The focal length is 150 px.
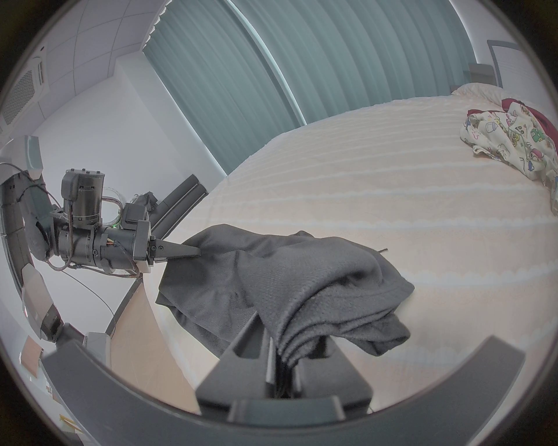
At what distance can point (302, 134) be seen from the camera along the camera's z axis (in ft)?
2.736

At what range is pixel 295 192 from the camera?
36.0 centimetres

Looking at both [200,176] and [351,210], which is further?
[200,176]

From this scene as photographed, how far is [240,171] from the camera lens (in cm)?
85.6

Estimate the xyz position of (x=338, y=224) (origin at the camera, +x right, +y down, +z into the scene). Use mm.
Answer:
(95, 1, 227)

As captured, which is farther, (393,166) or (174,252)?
(393,166)

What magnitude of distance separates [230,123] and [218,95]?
376mm

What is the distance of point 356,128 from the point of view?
0.515 metres

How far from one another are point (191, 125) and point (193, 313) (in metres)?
2.649

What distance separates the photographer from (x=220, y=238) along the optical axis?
219mm

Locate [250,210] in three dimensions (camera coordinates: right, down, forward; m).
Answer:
(-0.075, -0.036, 0.405)

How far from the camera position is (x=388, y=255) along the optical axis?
0.153m

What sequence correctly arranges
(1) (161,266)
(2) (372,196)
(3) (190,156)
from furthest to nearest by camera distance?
(3) (190,156)
(1) (161,266)
(2) (372,196)

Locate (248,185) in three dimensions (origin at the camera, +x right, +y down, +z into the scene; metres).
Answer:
(-0.117, -0.150, 0.575)

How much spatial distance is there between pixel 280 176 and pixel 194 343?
477mm

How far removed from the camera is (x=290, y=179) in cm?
43.1

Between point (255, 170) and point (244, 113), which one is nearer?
point (255, 170)

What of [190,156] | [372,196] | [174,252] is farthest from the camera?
[190,156]

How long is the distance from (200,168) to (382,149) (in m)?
2.383

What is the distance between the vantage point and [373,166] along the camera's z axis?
0.934 ft

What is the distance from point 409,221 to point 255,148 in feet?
6.475

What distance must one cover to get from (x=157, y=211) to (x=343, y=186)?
211.4 cm

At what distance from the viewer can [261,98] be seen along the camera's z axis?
1.286 m
